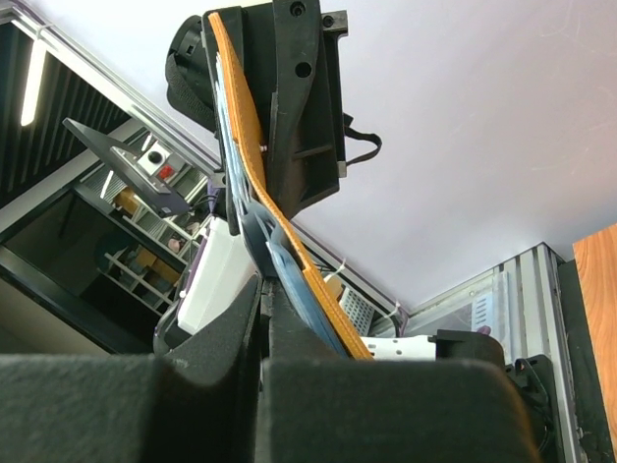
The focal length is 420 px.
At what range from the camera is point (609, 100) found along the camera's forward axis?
0.530 m

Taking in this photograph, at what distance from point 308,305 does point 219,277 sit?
0.315 meters

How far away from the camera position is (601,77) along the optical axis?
1.697 feet

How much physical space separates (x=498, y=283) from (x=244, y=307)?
2.193 ft

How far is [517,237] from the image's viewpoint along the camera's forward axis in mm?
685

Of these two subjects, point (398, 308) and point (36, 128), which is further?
point (36, 128)

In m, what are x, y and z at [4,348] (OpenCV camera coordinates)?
(-3.065, 1.180, 4.046)

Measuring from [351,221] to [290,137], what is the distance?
592 millimetres

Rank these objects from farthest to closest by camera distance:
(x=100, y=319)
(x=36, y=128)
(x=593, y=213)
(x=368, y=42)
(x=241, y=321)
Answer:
(x=100, y=319) → (x=36, y=128) → (x=593, y=213) → (x=368, y=42) → (x=241, y=321)

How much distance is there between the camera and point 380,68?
589 mm

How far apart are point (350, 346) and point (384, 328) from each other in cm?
79.6

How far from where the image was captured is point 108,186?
422.8 centimetres

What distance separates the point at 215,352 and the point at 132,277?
4749 mm

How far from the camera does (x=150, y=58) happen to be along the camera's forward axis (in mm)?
680

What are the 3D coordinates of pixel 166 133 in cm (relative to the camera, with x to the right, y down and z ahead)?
(-25.4, -17.6, 74.0)

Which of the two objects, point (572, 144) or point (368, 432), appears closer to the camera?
point (368, 432)

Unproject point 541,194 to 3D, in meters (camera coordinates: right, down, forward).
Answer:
(0.336, -0.054, 0.629)

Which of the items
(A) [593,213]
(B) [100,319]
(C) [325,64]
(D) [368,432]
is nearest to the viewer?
(D) [368,432]

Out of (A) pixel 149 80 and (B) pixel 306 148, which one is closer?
(B) pixel 306 148

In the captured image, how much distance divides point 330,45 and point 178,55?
0.414 feet

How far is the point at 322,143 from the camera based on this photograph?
222 millimetres

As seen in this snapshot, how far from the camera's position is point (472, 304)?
0.713 meters

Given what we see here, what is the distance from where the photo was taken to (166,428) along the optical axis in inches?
1.48
